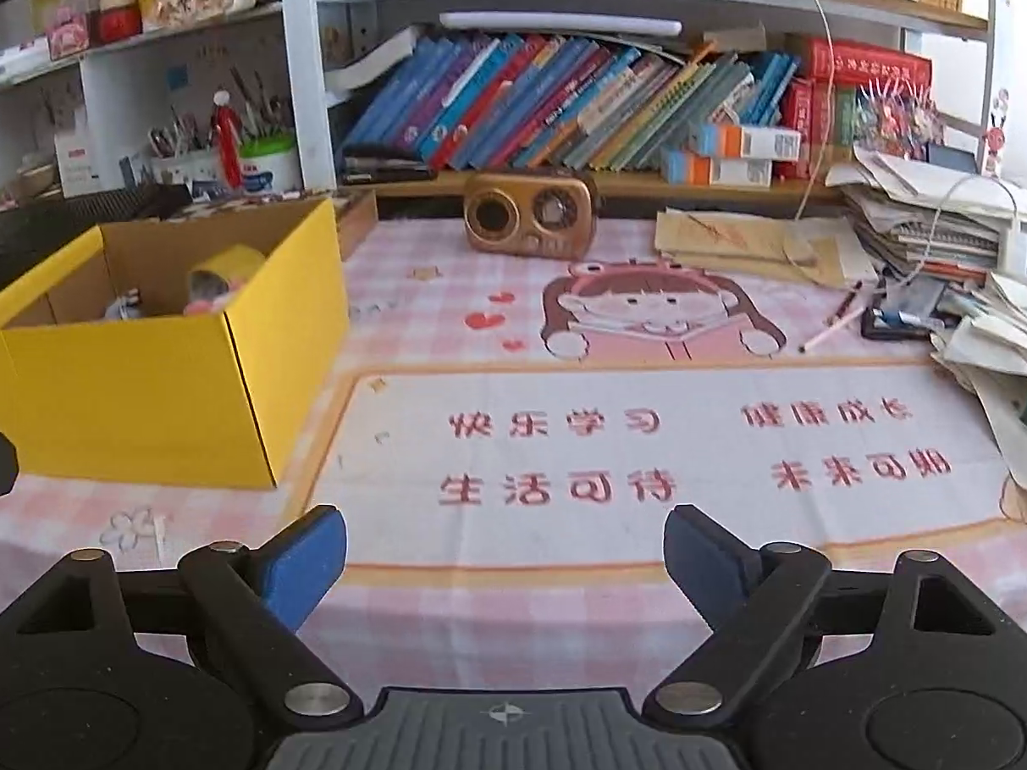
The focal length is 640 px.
**Question:** What's the minimum gripper opening that fits around the brown speaker at pixel [530, 211]?
(A) 3.3 in
(B) 2.0 in
**Answer:** (A)

**Question:** How much distance separates the camera from the brown speaker at pixel [530, 211]?
(A) 11.7 in
(B) 24.8 in
**Answer:** (B)

**Question:** Give the true size of the brown speaker at pixel [530, 211] along its longest axis.
(A) 2.8 in
(B) 5.6 in
(C) 7.9 in
(D) 3.9 in
**Answer:** (B)

